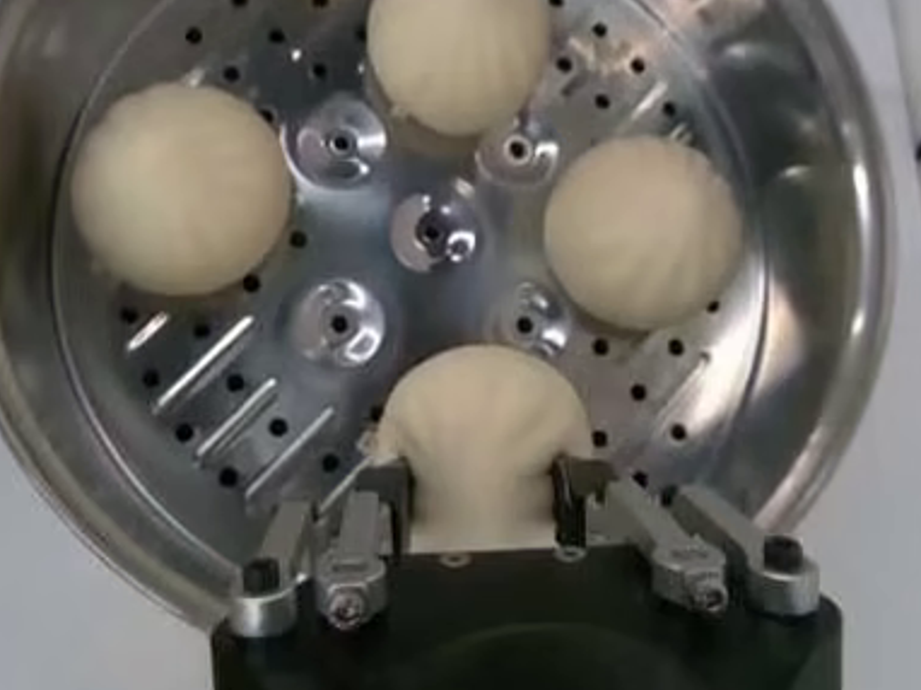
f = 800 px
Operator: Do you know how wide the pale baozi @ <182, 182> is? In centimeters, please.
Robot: Around 7.3 cm.
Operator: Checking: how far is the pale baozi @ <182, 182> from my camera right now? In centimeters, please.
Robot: Around 26.3 cm.
